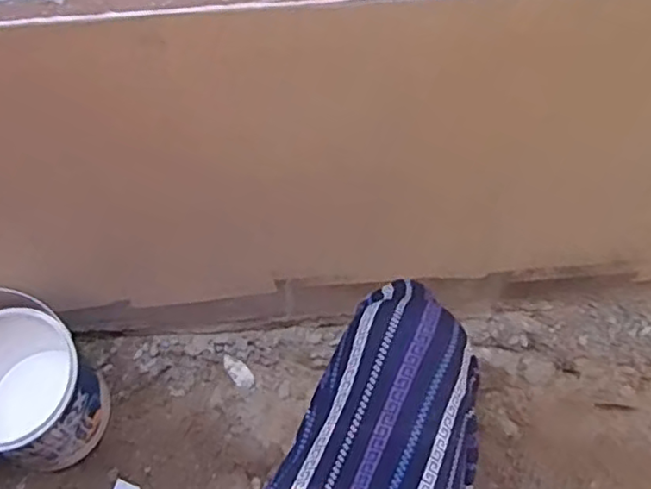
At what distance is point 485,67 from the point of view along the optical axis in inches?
35.37

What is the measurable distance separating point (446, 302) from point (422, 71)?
344mm

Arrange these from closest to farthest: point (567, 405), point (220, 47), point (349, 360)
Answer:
point (349, 360) < point (220, 47) < point (567, 405)

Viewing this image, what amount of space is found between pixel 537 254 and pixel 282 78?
0.430m

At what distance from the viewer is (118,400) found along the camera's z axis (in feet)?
3.146

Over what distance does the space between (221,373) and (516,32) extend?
2.121 ft

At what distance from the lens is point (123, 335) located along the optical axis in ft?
3.218

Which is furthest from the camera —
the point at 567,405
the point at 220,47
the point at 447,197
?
the point at 567,405

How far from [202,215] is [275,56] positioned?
0.251 meters

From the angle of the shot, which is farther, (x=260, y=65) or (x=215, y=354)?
(x=215, y=354)

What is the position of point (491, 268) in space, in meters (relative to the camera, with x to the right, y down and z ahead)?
(0.228, 0.034, 0.940)

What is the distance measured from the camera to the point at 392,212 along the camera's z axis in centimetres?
96.5

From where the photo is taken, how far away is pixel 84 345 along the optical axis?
0.982 metres

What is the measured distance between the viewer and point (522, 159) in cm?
90.9

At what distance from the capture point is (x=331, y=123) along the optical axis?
3.071 feet

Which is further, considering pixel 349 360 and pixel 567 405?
pixel 567 405

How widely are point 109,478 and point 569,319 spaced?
2.456 feet

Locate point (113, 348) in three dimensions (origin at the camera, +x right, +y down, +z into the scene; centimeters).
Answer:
(-34.2, 16.9, 99.5)

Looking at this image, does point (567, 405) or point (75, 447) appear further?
point (567, 405)

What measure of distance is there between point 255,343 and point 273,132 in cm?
33.7

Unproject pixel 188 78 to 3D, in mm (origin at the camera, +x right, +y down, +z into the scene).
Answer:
(-187, -227, 851)

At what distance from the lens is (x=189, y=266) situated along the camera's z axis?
0.951 metres

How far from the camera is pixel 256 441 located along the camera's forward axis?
985mm
